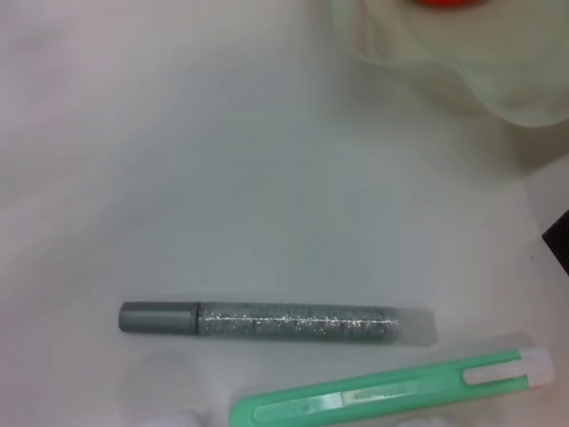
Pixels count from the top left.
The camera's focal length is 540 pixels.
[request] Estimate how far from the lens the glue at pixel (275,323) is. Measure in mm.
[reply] 221 mm
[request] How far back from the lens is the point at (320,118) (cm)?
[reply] 27.4 cm
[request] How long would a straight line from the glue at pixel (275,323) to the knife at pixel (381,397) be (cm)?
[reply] 5.0 cm
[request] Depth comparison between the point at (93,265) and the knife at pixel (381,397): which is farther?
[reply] the point at (93,265)
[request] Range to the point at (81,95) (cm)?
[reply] 28.4 cm
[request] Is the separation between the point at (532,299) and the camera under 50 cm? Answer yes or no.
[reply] yes
